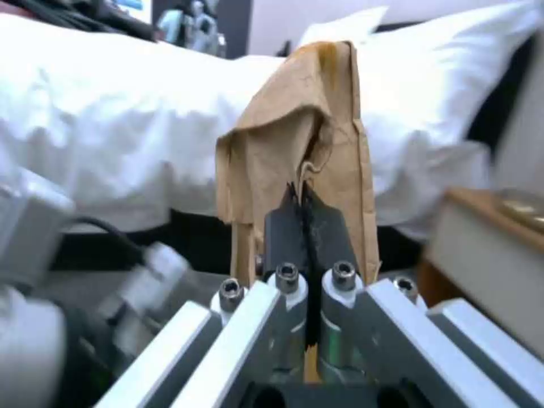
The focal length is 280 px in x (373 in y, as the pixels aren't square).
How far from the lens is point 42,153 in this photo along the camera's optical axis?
47.0cm

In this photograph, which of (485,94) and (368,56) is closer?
(485,94)

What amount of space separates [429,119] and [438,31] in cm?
25.4

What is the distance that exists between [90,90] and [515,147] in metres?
1.186

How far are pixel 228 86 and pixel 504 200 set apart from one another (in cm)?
68.3

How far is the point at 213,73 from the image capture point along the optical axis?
57.0 cm

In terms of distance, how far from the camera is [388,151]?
1.968ft

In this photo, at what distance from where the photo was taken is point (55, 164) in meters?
0.479

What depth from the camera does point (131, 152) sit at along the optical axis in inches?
19.91

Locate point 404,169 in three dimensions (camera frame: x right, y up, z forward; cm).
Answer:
(29.8, 5.9, 62.3)

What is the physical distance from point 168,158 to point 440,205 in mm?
715

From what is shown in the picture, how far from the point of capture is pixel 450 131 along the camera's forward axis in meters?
0.824

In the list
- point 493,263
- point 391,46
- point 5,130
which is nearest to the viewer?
point 5,130

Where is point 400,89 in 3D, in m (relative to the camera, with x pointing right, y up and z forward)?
(0.415, 0.281, 0.892)

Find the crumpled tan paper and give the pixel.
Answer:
[300, 153]

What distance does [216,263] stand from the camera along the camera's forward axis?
691 millimetres

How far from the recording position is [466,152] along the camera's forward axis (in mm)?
893

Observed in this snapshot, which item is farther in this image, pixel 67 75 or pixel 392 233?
pixel 392 233
